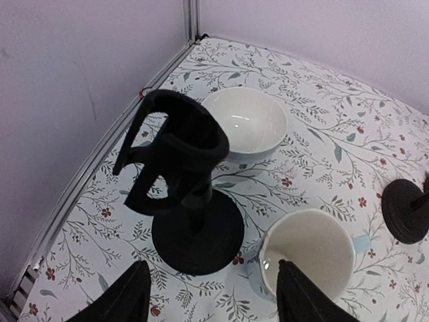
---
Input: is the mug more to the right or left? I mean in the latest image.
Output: right
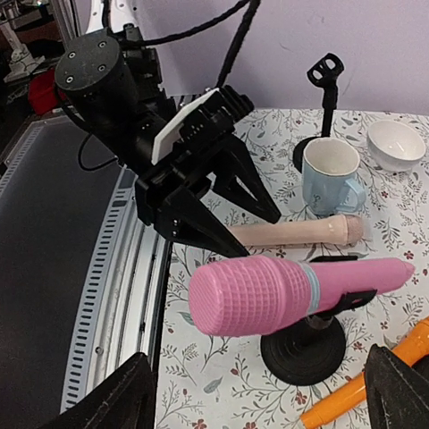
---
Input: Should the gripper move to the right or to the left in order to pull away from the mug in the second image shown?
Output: left
